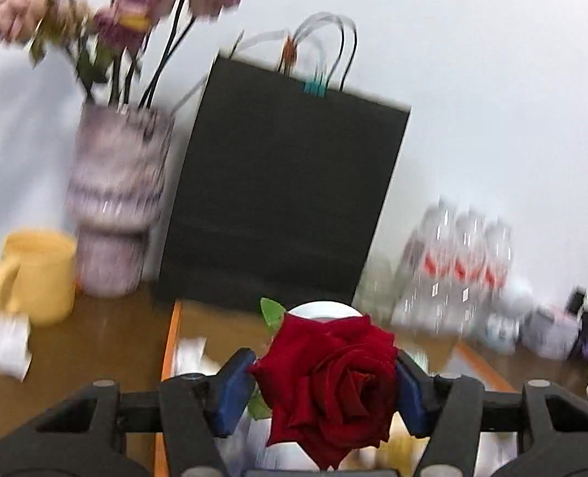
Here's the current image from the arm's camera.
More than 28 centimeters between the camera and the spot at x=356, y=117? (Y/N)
Y.
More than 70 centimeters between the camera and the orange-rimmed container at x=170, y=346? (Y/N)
N.
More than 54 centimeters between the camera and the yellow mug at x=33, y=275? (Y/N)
N.
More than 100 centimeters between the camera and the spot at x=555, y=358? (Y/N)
N.
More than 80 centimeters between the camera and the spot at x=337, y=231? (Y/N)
N.
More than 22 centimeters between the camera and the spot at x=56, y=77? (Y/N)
Y.
